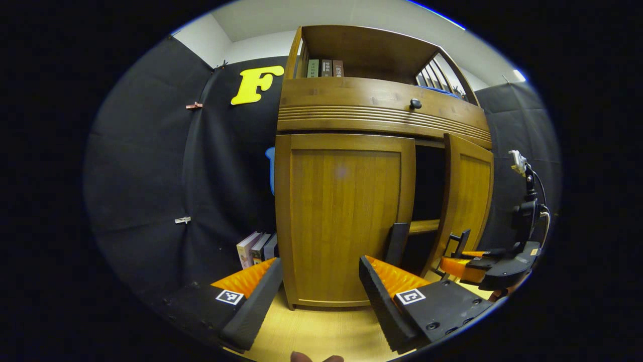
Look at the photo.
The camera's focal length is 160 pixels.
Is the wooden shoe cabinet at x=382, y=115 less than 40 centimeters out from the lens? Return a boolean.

true

